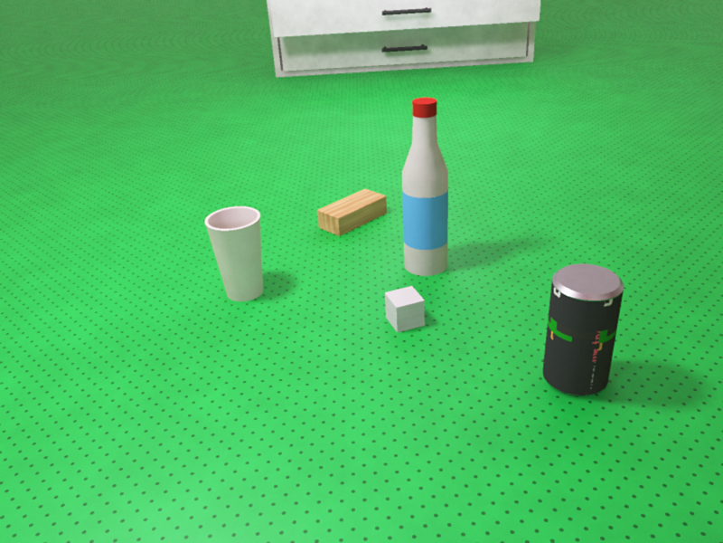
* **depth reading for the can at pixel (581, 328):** 62 cm
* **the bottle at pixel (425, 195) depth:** 83 cm
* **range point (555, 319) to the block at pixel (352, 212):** 45 cm
